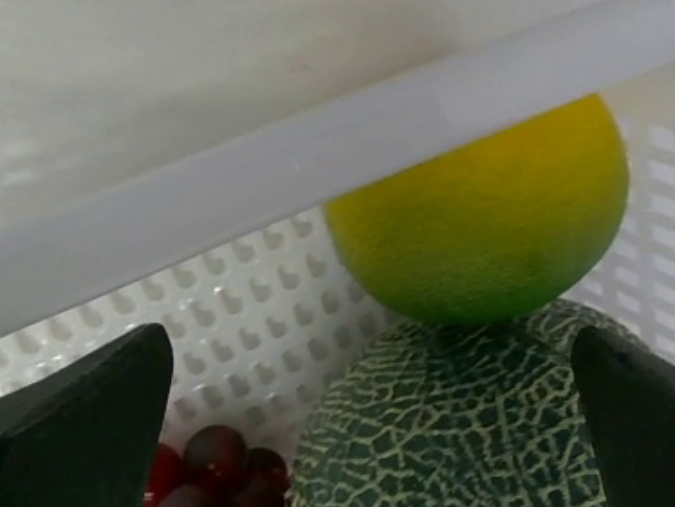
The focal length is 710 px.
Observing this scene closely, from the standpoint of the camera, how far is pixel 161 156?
19.4 cm

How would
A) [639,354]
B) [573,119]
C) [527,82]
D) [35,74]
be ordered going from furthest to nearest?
[35,74] > [573,119] > [639,354] > [527,82]

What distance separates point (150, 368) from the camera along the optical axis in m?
0.140

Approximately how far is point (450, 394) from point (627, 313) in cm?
8.4

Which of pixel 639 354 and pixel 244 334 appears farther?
pixel 244 334

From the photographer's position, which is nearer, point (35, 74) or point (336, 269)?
point (35, 74)

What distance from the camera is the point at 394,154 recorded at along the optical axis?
0.101 meters

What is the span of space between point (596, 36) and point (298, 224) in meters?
0.130

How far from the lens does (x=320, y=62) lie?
7.73 inches

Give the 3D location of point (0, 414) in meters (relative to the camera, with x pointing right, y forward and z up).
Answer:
(-0.046, 0.099, -0.022)

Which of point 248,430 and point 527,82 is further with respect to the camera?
point 248,430

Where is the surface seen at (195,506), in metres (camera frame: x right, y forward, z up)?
(-0.043, 0.214, -0.076)

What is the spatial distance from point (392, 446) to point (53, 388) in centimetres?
8.5

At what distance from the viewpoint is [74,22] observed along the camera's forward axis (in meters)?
0.175

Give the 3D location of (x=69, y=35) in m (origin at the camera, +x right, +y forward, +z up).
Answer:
(-0.066, 0.176, 0.054)

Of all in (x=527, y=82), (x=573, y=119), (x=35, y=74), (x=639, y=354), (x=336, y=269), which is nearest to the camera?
(x=527, y=82)

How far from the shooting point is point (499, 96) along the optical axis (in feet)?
0.334

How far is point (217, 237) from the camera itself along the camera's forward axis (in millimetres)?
98

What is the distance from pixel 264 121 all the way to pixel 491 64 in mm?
108

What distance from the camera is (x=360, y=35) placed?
7.75 inches

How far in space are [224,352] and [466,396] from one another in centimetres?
9.4

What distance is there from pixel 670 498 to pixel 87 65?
0.526 ft

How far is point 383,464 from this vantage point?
16.7 cm
